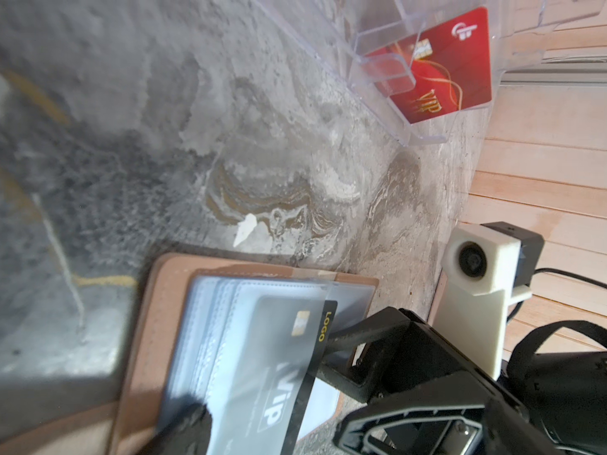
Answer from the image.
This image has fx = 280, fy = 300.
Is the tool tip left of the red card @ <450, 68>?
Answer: yes
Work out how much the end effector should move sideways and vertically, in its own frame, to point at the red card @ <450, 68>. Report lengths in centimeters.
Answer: right by 5.6 cm, up by 10.4 cm
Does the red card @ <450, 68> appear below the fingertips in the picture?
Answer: no
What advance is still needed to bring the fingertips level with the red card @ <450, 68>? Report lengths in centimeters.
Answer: 10.3 cm
